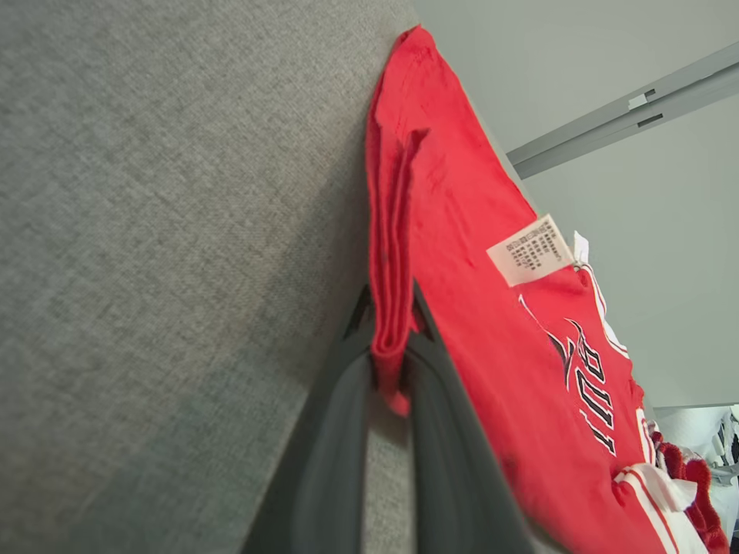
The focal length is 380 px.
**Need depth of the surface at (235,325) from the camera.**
about 10.0 cm

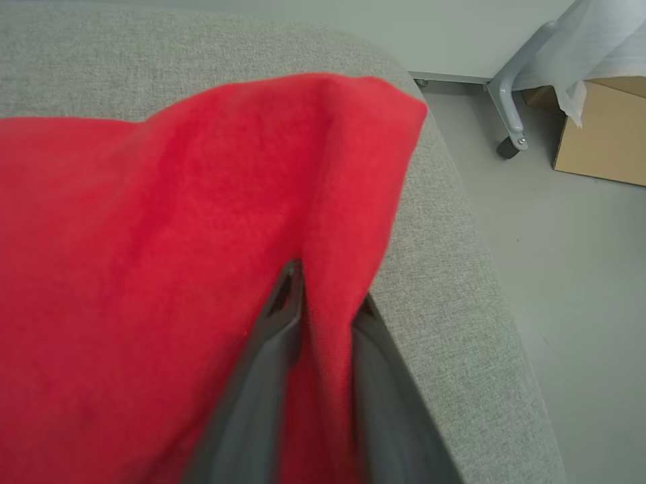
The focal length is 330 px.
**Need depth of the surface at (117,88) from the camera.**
about 15.5 cm

